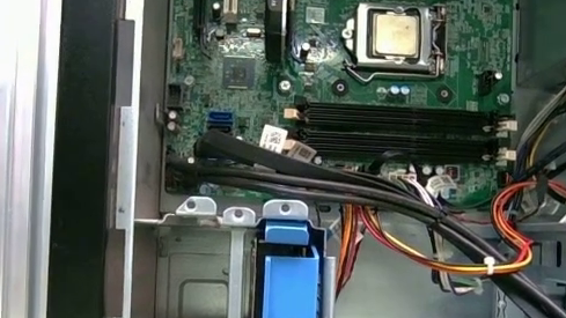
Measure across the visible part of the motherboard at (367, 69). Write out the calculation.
Actual size ≈ 24.7 cm
Edges: (168, 64), (512, 74)
Size in pixels = sqrt((512 - 168)^2 + (74 - 64)^2) = 344 px
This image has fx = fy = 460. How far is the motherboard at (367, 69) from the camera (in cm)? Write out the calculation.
Distance = focal length * actual size / size in pixels = 460 * 24.7 / 344 = 33.0 cm
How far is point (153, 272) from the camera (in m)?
0.32
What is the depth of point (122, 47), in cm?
16.4
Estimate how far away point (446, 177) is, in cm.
30.8
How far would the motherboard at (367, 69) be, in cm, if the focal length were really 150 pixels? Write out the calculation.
Distance = focal length * actual size / size in pixels = 150 * 24.7 / 344 = 10.8 cm
